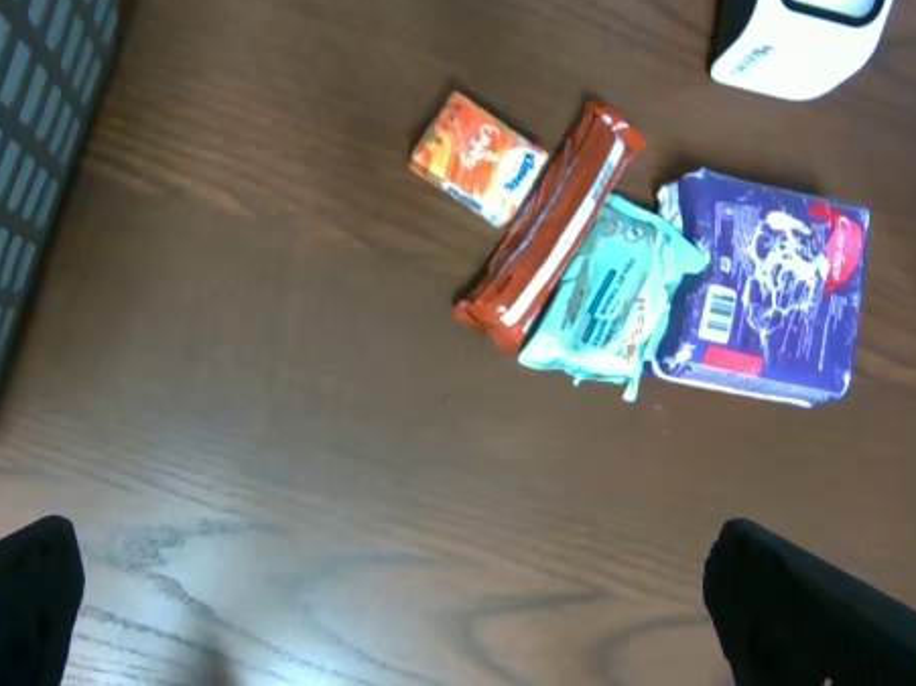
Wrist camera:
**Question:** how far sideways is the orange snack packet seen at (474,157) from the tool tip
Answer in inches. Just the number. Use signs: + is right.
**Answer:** 2

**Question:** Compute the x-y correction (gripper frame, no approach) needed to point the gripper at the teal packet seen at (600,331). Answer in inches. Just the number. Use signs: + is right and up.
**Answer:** (5, -4)

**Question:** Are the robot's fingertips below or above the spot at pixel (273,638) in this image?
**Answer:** above

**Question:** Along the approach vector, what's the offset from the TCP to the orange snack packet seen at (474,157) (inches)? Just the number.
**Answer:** 14

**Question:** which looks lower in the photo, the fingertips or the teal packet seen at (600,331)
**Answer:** the fingertips

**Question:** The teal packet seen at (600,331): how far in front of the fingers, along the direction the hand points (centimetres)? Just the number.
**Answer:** 29

